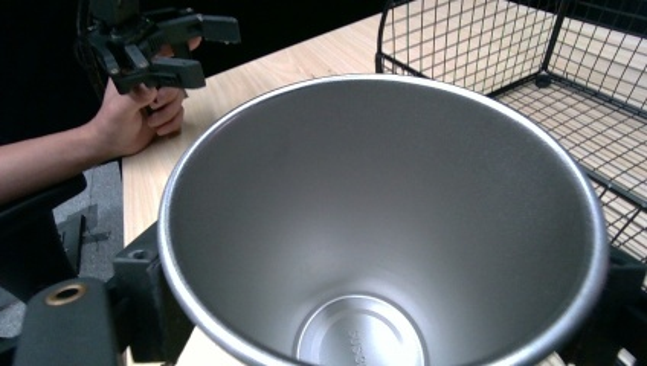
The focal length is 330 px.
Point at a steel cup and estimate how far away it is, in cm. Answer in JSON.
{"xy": [382, 221], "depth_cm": 11.1}
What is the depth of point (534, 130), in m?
0.07
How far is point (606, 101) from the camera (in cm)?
31.6
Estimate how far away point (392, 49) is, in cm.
46.4
